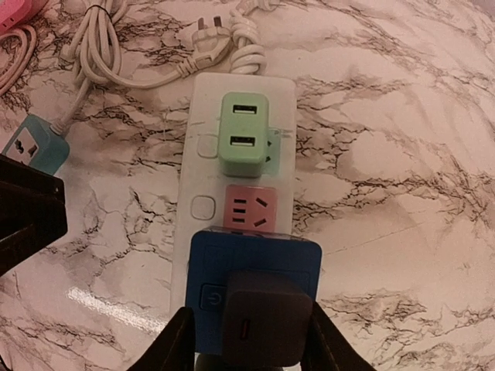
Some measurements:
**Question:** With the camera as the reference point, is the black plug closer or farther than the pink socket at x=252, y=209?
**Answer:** Closer

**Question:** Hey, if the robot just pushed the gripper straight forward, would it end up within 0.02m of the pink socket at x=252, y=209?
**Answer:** Yes

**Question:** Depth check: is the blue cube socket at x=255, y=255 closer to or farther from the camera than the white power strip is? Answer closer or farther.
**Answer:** Closer

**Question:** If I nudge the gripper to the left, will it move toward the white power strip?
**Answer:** Yes

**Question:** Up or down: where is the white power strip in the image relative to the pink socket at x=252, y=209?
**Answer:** Up

